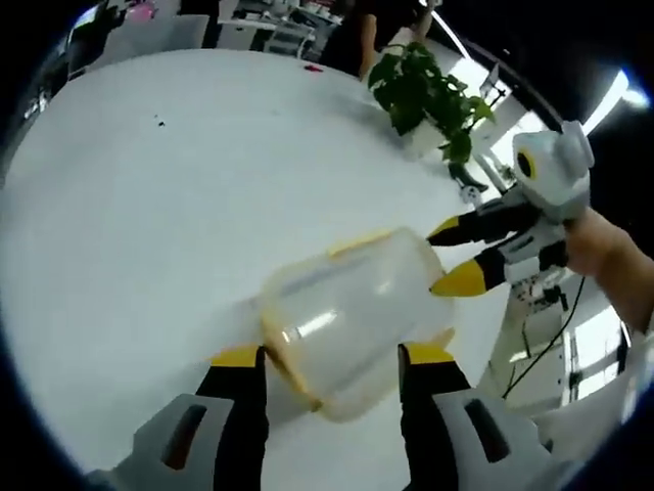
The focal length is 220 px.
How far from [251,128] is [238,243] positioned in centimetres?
21.3

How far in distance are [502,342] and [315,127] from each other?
113.23 inches

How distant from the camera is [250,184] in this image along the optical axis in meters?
0.240

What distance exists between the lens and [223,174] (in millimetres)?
227

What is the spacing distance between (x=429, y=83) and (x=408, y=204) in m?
0.308

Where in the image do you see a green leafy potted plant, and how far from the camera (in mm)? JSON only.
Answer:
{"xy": [424, 92], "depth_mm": 368}

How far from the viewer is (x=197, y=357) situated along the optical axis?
0.132m

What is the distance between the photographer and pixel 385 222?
324mm

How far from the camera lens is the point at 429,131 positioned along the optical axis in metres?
0.437

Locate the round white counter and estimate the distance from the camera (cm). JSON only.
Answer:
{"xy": [153, 205], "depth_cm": 16.7}

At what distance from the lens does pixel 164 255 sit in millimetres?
154

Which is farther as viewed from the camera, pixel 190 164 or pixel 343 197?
pixel 343 197

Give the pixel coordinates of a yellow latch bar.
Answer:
(282, 355)

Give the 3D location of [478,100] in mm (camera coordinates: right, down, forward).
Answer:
(408, -403, 394)

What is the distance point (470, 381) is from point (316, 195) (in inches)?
14.94

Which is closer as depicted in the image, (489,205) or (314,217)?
(489,205)

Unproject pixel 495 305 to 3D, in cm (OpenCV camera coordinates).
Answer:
(38.6, 14.0, 39.1)

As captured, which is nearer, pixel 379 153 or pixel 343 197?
pixel 343 197

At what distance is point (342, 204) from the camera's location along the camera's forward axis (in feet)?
0.974

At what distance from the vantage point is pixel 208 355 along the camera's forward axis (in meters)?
0.137
